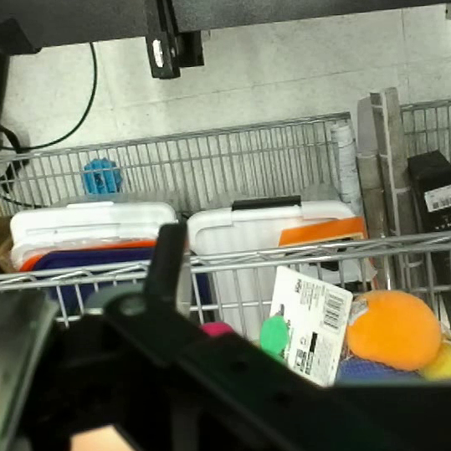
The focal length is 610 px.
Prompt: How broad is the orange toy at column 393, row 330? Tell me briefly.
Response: The physical width of the orange toy at column 393, row 330 comes out to 77 millimeters.

